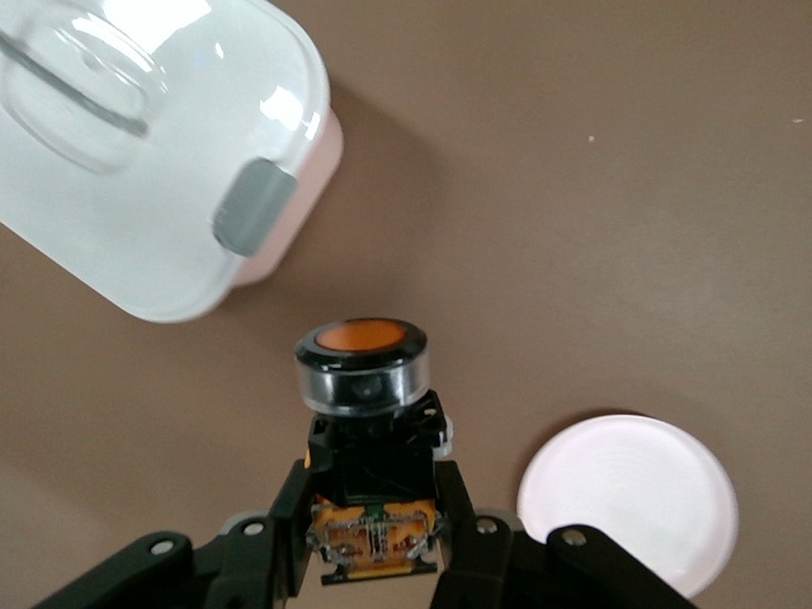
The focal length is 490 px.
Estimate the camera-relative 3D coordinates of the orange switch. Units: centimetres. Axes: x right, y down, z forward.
(-1.1, 1.5, 12.1)
